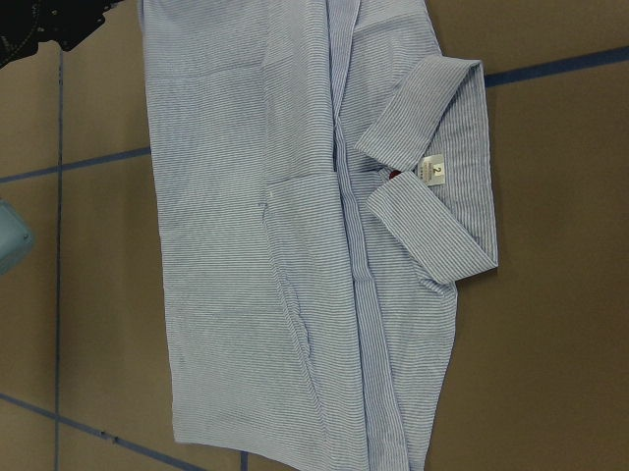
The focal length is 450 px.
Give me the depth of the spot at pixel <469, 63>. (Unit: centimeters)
approx. 36.0 cm
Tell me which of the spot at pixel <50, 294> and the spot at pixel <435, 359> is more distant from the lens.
the spot at pixel <50, 294>
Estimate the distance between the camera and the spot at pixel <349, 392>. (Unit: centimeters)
approx. 41.3 cm
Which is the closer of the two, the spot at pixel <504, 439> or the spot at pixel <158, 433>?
the spot at pixel <504, 439>
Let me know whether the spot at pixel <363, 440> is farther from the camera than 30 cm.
yep
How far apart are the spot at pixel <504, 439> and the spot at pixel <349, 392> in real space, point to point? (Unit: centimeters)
approx. 13.2 cm
